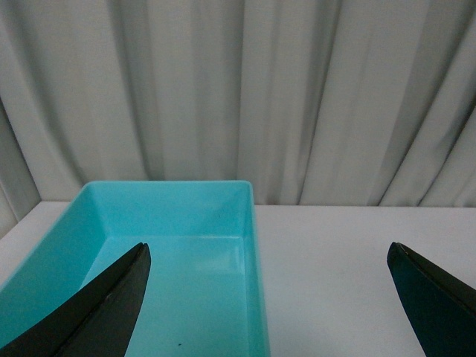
To center the gripper on the turquoise bin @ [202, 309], go left or right?
Left
in gripper-cam coordinates, is the turquoise bin an up move or a down move?
Down
Ignoring left-right and up-down, how far ahead of the fingers along the gripper's pointing direction is the turquoise bin?
16.0 cm
